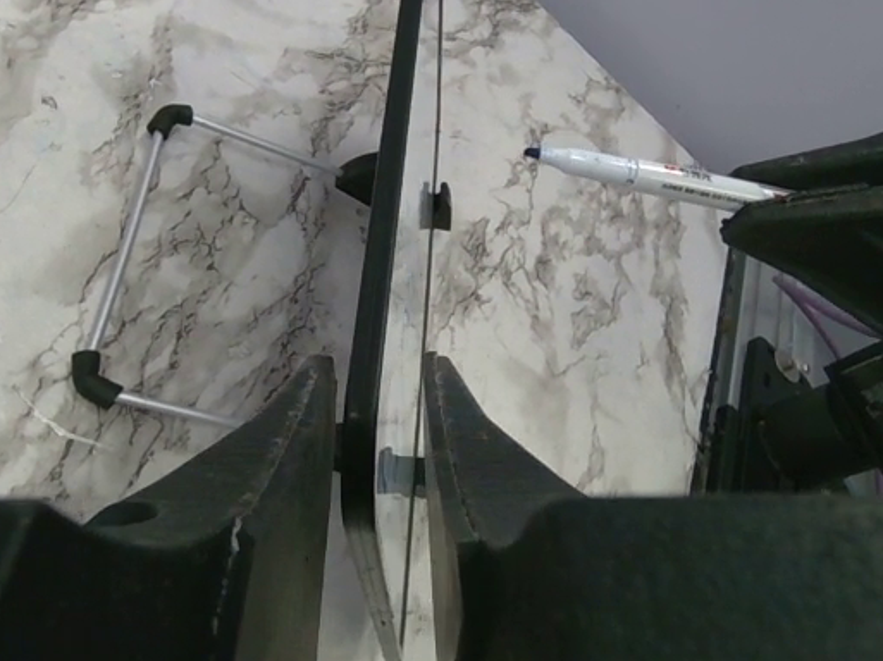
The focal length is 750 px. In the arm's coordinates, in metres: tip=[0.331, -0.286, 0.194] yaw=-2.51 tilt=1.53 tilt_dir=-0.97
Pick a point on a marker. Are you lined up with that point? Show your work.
Marker: pixel (668, 181)
Where the gripper would land if lowered straight down: (136, 579)
Offset right in the picture ≈ 0.088 m
Offset up in the picture ≈ 0.082 m
Picture right, in the arm's axes = (cos(yaw), sin(yaw)) = (cos(-2.51), sin(-2.51)) = (-0.807, -0.590)
Picture up, in the arm's axes = (-sin(yaw), cos(yaw)) = (0.590, -0.807)
Move = offset right × picture right + offset up × picture up = 0.088 × (-0.807, -0.590) + 0.082 × (0.590, -0.807) = (-0.023, -0.118) m
New position = tip + move = (0.331, -0.286) + (-0.023, -0.118) = (0.308, -0.404) m
Length of the move = √((-0.023)² + (-0.118)²) = 0.120 m
Lined up (within 0.02 m)? 0.120 ≥ 0.02, so no
